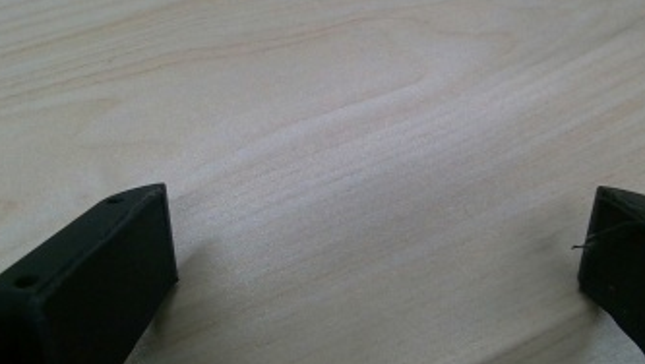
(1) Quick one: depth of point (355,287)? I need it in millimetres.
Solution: 99
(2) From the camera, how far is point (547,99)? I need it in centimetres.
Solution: 11.9
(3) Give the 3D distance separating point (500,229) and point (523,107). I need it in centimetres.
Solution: 3.9
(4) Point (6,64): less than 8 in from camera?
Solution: Yes.
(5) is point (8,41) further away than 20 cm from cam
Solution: No.
